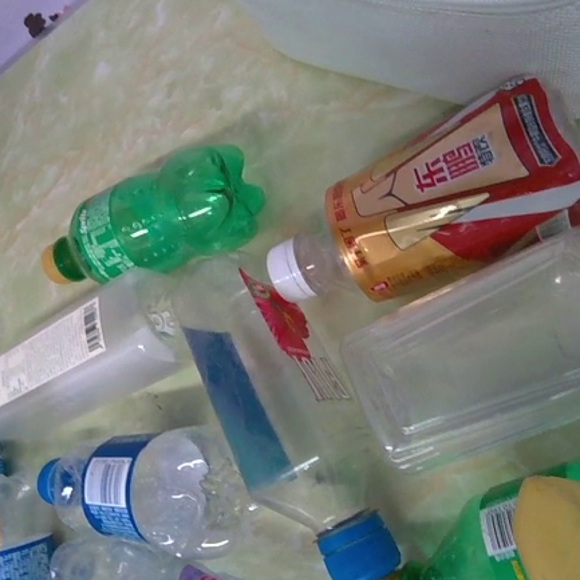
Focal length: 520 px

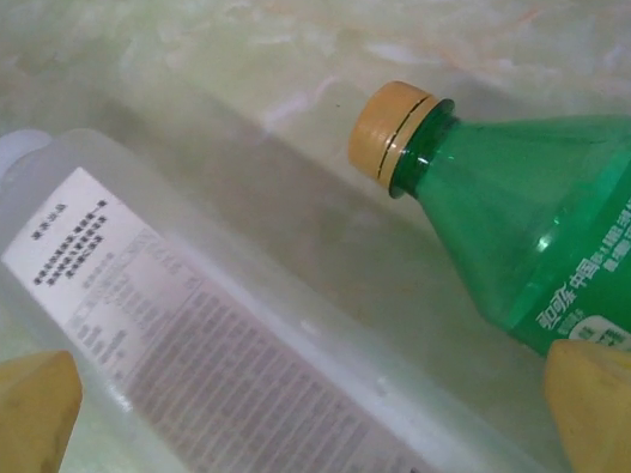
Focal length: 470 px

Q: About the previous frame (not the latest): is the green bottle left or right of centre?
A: left
